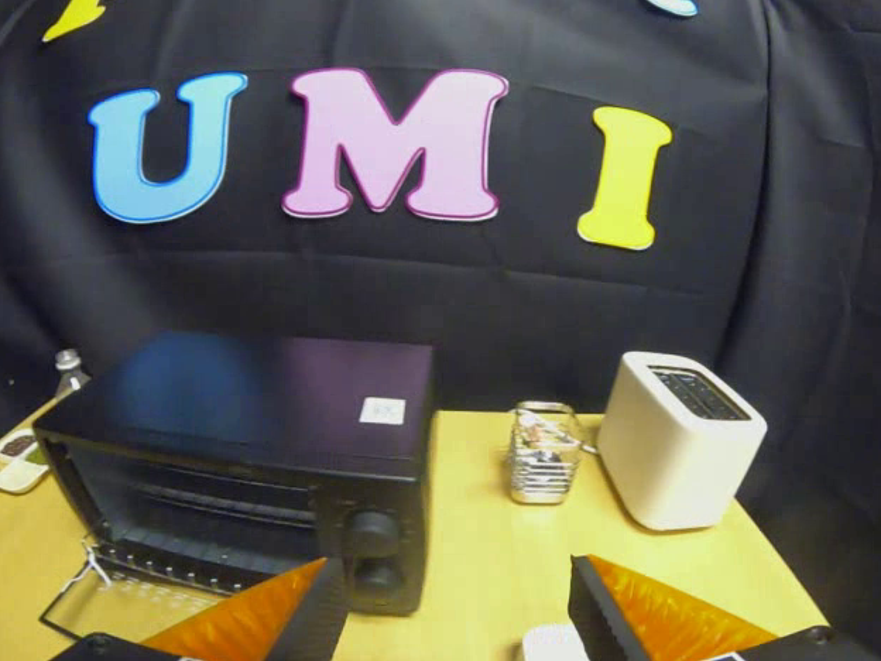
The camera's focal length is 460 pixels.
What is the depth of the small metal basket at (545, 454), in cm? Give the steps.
Actual span ≈ 8.2 cm
Edge pixels: (509, 449), (580, 459)
Apparent span = √((580 − 509)² + (459 − 449)²) = 72 px
Depth = focal length × actual span ÷ apparent span = 460 × 8.2 ÷ 72 = 52.4 cm
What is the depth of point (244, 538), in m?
0.376
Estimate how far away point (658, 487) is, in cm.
43.8
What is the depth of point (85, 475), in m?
0.309
